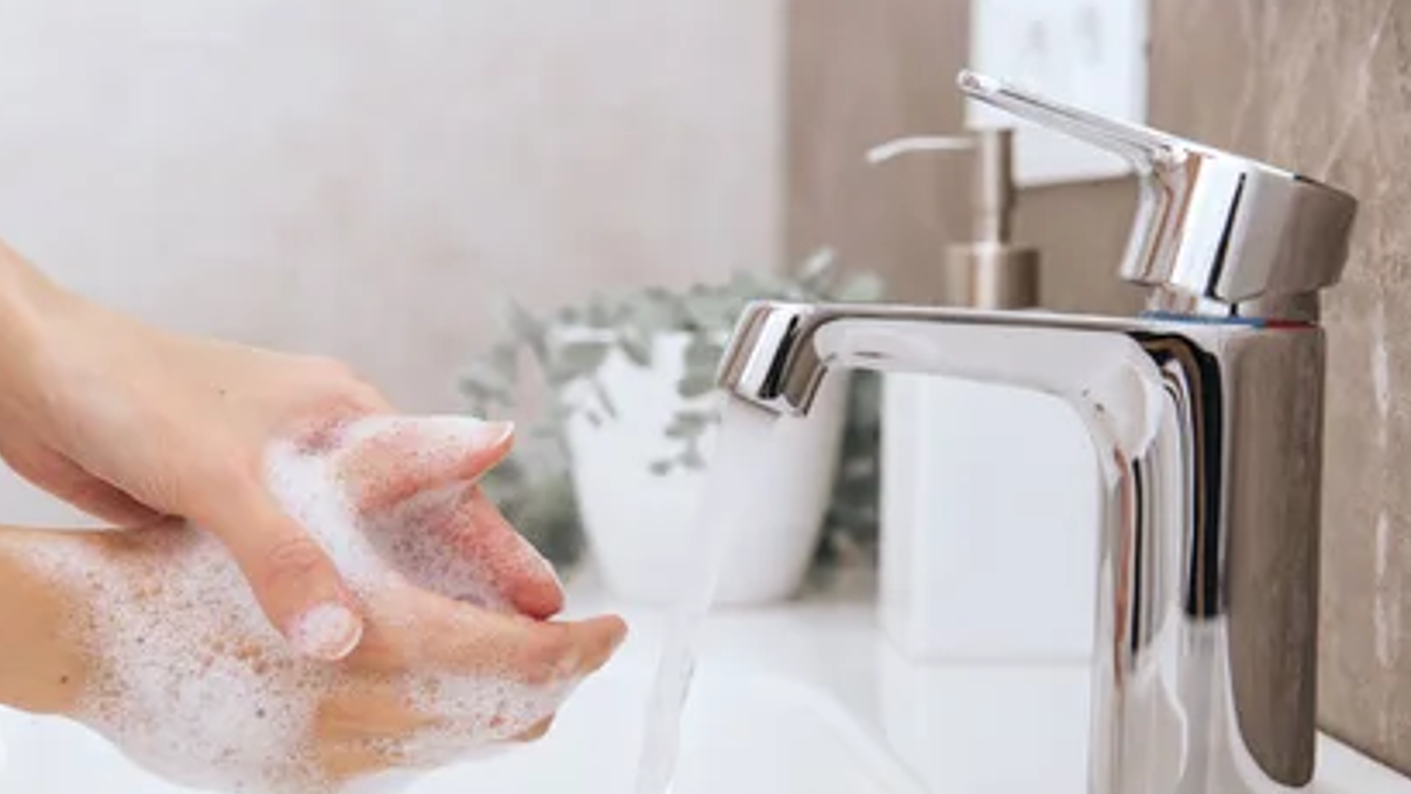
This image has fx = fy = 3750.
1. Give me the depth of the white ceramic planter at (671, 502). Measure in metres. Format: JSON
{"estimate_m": 1.32}
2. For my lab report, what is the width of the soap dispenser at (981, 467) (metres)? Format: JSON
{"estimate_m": 0.07}
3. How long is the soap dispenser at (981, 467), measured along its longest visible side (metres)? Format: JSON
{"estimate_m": 0.17}
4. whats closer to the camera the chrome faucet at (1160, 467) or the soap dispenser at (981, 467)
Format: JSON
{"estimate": "chrome faucet"}
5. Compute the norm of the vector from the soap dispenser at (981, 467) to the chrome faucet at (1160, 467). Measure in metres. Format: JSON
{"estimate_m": 0.22}
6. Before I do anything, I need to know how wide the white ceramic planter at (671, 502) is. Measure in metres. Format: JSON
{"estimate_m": 0.09}
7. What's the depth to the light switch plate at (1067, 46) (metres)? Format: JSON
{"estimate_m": 1.24}
